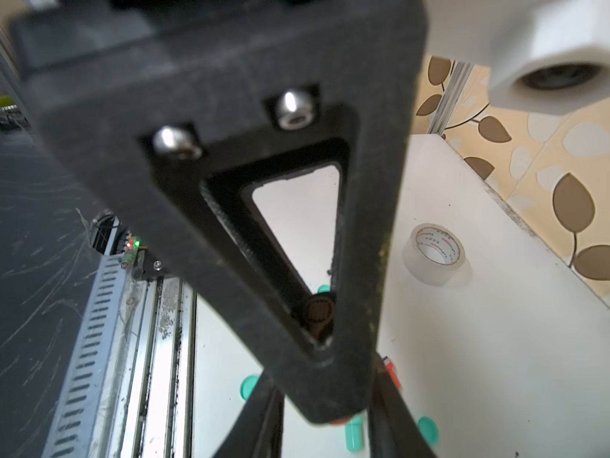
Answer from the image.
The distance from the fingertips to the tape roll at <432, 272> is 39cm.
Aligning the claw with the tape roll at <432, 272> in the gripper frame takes 18cm right and 18cm down.
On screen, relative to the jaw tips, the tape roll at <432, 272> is higher.
